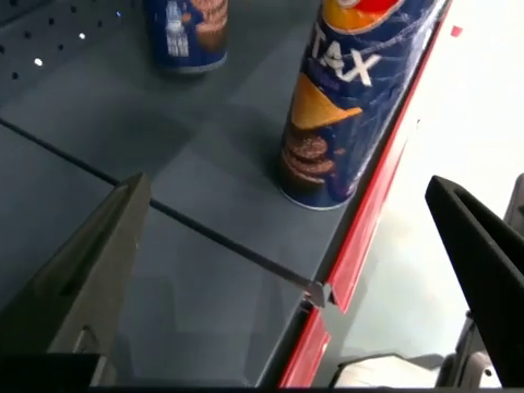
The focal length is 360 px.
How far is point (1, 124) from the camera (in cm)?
28.0
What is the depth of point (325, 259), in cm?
24.0
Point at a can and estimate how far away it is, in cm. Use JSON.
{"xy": [369, 33], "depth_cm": 15.4}
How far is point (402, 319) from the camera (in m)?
1.11
